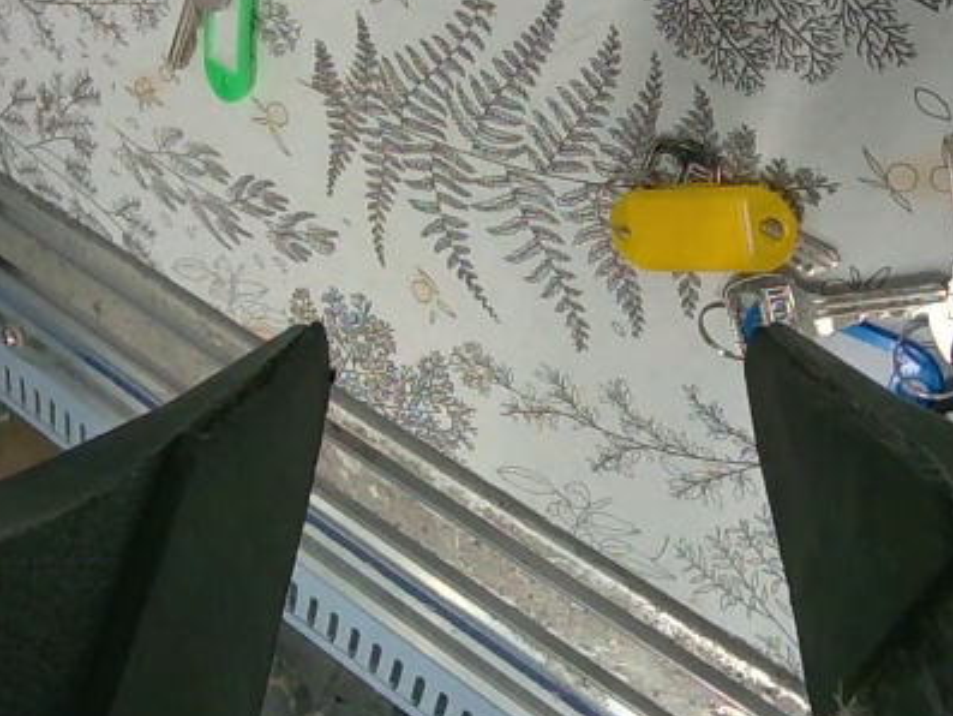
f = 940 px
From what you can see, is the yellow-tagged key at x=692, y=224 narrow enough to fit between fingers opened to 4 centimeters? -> yes
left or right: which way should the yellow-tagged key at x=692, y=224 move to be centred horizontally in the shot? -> left
